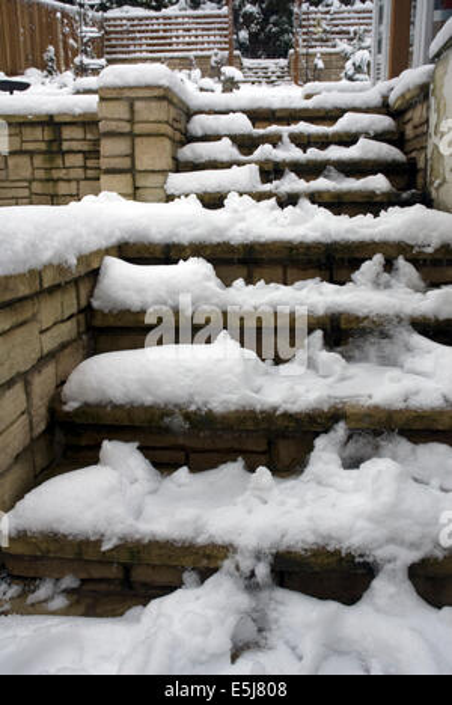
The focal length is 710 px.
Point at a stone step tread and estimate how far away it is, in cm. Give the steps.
Position in the image: (302, 167)
Edge pixels: (178, 164), (410, 167)
Span in pixels = sqrt((410 - 178)**2 + (167 - 164)**2) = 232 px
Real span ~ 115.4 cm
Depth = focal length * real span / span in pixels = 710 * 115.4 / 232 = 353.2 cm
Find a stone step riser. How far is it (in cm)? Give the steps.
Position in the image: (321, 201)
Edge pixels: (167, 198), (418, 201)
Span in pixels = sqrt((418 - 167)**2 + (201 - 198)**2) = 251 px
Real span ~ 114.5 cm
Depth = focal length * real span / span in pixels = 710 * 114.5 / 251 = 323.9 cm
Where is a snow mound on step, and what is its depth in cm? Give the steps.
Position in the image: (171, 377)
Edge pixels: (67, 383), (264, 372)
Span in pixels = sqrt((264 - 67)**2 + (383 - 372)**2) = 197 px
Real span ~ 62.7 cm
Depth = focal length * real span / span in pixels = 710 * 62.7 / 197 = 226.0 cm
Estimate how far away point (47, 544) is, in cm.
199.2
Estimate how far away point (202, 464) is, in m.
2.255
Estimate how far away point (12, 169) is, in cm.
408.1
